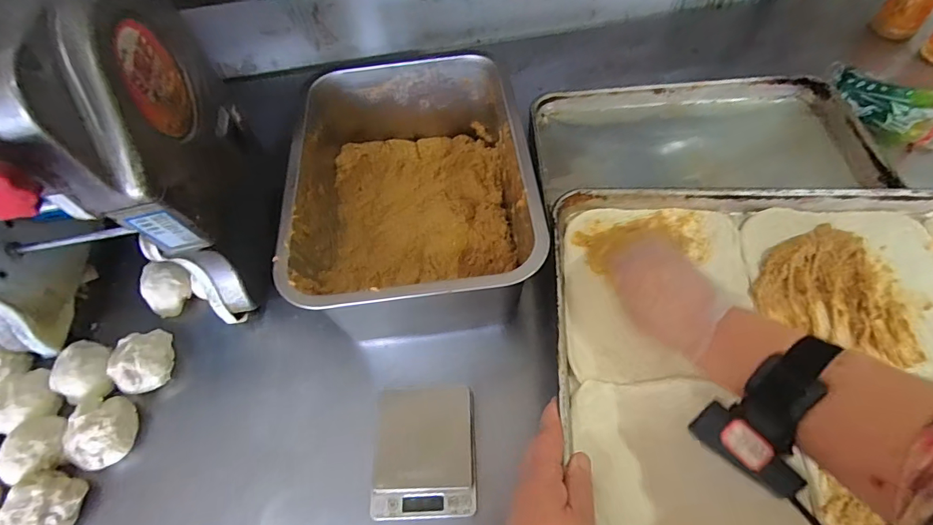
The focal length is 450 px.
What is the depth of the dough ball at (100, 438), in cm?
48.6
